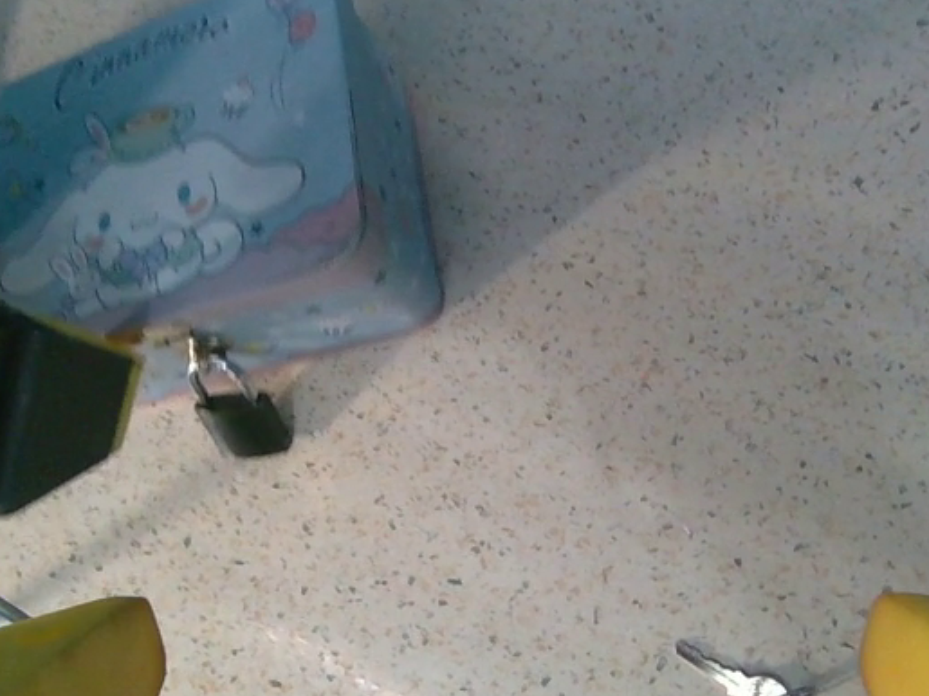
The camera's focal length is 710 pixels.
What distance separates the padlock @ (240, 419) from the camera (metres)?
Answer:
0.277 metres
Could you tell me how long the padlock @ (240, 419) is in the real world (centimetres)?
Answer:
5.7 centimetres
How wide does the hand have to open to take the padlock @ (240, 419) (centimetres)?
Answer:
2.3 centimetres
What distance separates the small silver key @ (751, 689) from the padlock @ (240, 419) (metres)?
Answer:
0.209 metres
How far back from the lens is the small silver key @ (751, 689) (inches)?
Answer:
9.1 inches
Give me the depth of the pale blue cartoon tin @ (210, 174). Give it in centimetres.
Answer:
24.6 centimetres
